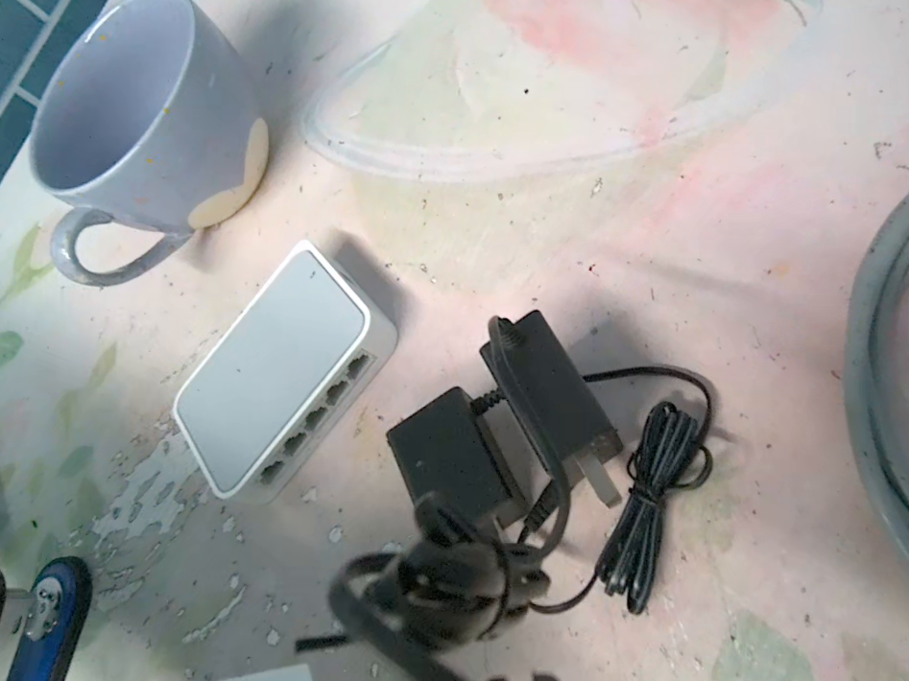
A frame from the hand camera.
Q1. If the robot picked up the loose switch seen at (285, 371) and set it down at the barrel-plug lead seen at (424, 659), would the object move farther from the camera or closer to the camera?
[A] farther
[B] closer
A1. [B]

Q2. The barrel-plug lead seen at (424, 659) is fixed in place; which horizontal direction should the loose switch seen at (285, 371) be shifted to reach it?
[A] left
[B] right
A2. [B]

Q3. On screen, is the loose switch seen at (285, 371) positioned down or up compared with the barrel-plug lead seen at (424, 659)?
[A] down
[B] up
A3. [B]

